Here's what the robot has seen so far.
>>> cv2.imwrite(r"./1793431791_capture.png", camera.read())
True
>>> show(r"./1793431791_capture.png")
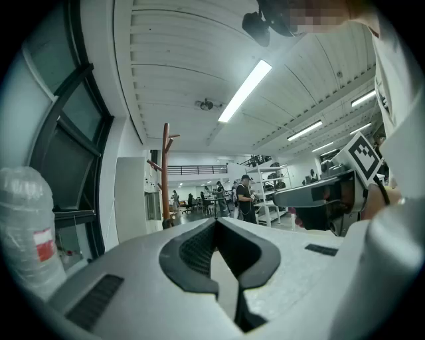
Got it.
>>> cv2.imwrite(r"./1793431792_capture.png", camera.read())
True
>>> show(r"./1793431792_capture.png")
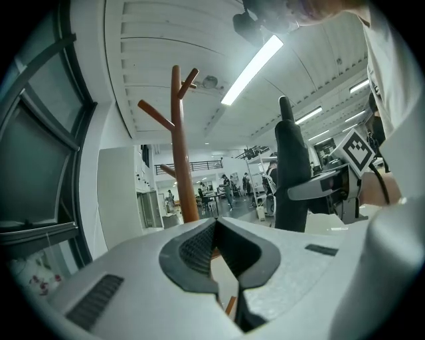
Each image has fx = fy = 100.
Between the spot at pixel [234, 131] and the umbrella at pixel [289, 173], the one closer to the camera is the umbrella at pixel [289, 173].
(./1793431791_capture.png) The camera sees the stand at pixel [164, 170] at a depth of 0.51 m.
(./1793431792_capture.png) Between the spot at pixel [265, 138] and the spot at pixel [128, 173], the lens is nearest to the spot at pixel [128, 173].
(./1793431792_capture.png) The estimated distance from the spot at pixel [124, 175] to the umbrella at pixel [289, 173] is 1.19 m.
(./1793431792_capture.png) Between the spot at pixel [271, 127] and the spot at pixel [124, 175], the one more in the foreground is the spot at pixel [124, 175].
